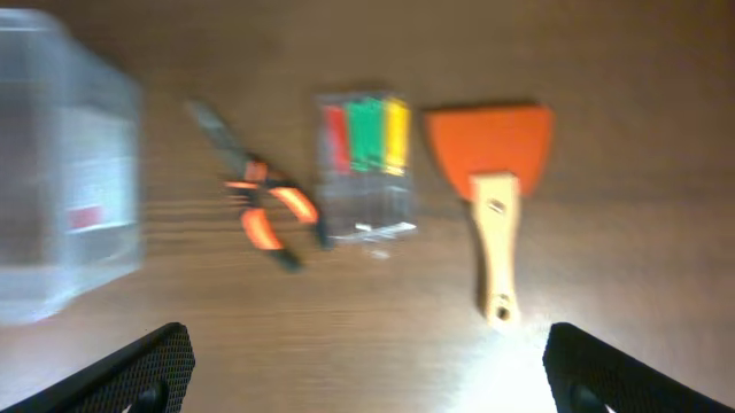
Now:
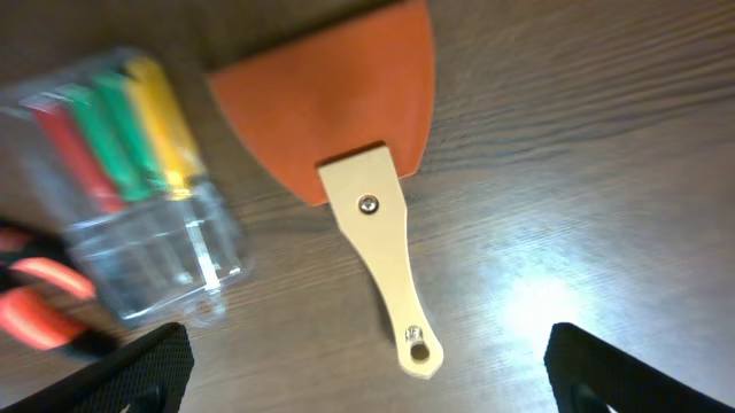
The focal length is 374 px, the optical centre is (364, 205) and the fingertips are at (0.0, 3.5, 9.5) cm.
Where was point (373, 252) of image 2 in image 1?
[493, 236]
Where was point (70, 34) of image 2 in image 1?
[361, 78]
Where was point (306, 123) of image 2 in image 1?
[473, 151]
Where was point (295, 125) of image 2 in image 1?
[467, 151]
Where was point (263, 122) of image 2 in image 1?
[451, 145]
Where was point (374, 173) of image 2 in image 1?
[505, 189]
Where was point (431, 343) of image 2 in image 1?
[512, 309]
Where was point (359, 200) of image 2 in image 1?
[492, 201]
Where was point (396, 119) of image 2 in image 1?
[524, 163]
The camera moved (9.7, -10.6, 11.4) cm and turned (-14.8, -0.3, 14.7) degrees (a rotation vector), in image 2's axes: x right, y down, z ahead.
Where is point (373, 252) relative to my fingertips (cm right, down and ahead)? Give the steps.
In image 1: (493, 236)
Lens distortion: small
Corrected for the turn = (493, 236) rotated by (14.8, 0.3, -14.7) degrees = (489, 104)
Shift in y = 104 - 252 = -148 px
Pixels from centre = 104 - 205 = -101 px
Depth = (focal length * move down - pixels from centre * move ahead) / shift = (374 * (-10.6) - (-101) * 11.4) / (-148) = (-3964.4 - (-1151.4)) / (-148) = -2813 / (-148) = 19.0 cm
Right of the camera = (x - centre x) * depth / focal length = (373 - 364) * 19.0 / 374 = 0.5 cm
Down from the camera = (y - centre y) * depth / focal length = (252 - 205) * 19.0 / 374 = 2.4 cm
From the fingertips = (right, down, depth) - fingertips = (0.5, 2.4, 19.0) - (0.0, 3.5, 9.5) = (0.5, -1.1, 9.5) cm
Between the fingers? no
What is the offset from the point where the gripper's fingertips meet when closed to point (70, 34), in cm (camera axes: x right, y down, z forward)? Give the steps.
In image 1: (361, 78)
Lens distortion: small
Corrected for the turn = (361, 78) rotated by (14.8, 0.3, -14.7) degrees = (313, -36)
Shift in x = 313 - 70 = 243 px
Pixels from centre = 313 - 364 = -51 px
Depth = (focal length * move right - pixels from centre * move ahead) / shift = (374 * 9.7 - (-51) * 11.4) / 243 = (3627.8 - (-581.4)) / 243 = 4209.2 / 243 = 17.3 cm
Right of the camera ~ -13.8 cm
Down from the camera ~ -8.0 cm
From the fingertips = (right, down, depth) - fingertips = (-13.8, -8.0, 17.3) - (0.0, 3.5, 9.5) = (-13.8, -11.5, 7.8) cm
Between the fingers? no
